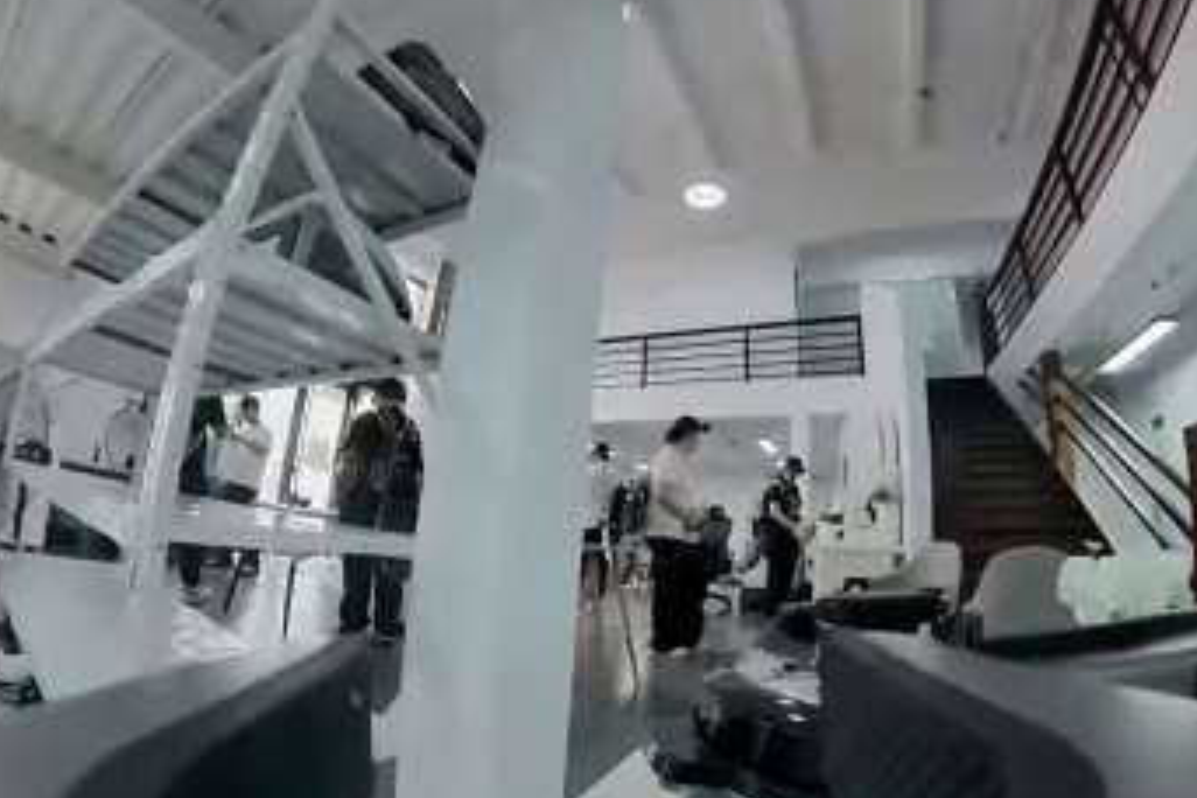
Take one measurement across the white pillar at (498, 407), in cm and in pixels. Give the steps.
Real size ≈ 27.9 cm
Edges: (443, 403), (590, 415)
Size in the image = √((590 - 443)² + (415 - 403)²) = 147 px
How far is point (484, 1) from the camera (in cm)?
169.8
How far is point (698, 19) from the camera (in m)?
4.729
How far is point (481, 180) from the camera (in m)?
1.089
